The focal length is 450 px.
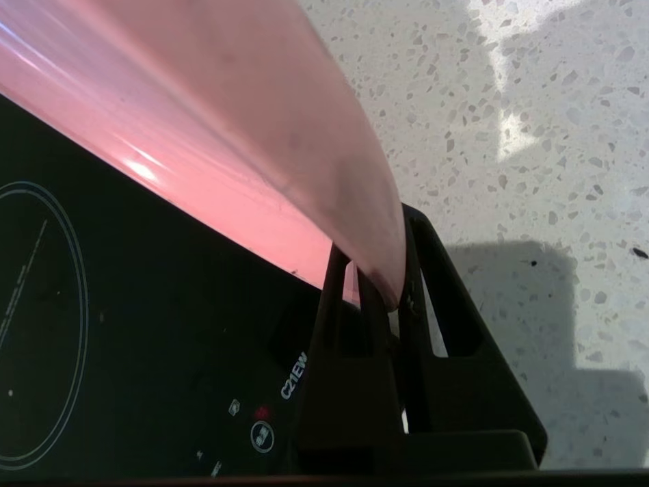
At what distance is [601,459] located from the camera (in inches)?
4.76

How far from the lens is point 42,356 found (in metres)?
0.28

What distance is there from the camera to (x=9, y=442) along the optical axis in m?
0.29

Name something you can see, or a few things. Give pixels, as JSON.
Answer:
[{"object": "pink plate", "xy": [211, 128]}, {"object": "black induction hob", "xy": [76, 305]}, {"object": "speckled countertop", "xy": [588, 134]}]

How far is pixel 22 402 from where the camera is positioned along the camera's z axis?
0.944ft

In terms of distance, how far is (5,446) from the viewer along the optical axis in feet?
0.97

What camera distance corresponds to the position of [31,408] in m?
0.28
